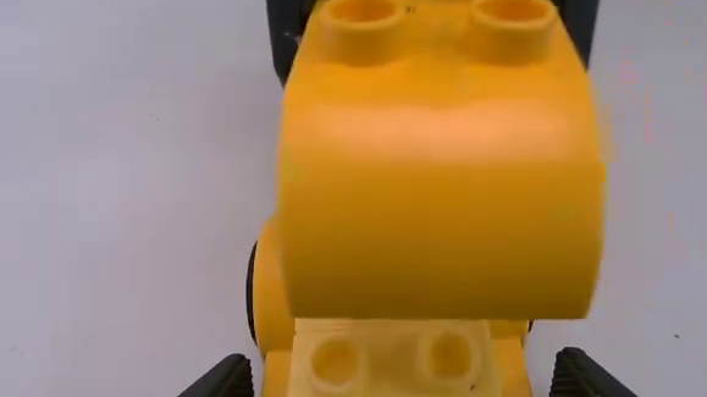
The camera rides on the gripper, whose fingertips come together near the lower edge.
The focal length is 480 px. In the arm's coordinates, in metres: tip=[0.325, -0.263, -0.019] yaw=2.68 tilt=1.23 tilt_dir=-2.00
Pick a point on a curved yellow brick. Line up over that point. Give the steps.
Curved yellow brick: pixel (434, 189)
Spot straight below the gripper: (403, 379)
Gap right in the image: about 0.008 m
Gap up in the image: about -0.007 m (as if seen from straight overhead; perspective puts the point's pixel above the landing spot)
Image right, in the arm's axes = (cos(yaw), sin(yaw)) = (cos(2.68), sin(2.68)) = (-0.895, 0.445)
Image up, in the arm's axes = (-sin(yaw), cos(yaw)) = (-0.445, -0.895)
Move = gap right * image right + gap up * image up = 0.008 * (-0.895, 0.445) + (-0.007) * (-0.445, -0.895) = (-0.004, 0.010) m
Goal = tip + move = (0.325, -0.263) + (-0.004, 0.010) = (0.321, -0.253) m
Distance to move = sqrt((-0.004)^2 + 0.010^2) = 0.011 m
Lined up before the move (within 0.02 m)? 0.011 < 0.02, so yes
